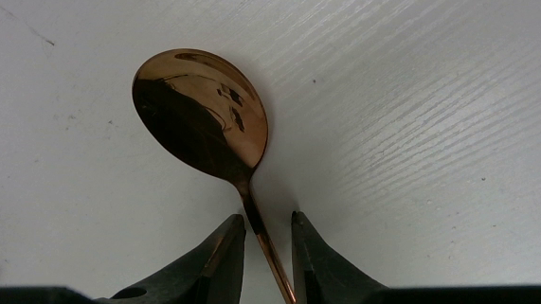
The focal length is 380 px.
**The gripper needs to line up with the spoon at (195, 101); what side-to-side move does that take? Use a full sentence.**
Lining my fingers up with the spoon at (195, 101) takes a sideways move of 23 mm to the left.

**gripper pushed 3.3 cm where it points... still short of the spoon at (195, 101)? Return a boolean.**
False

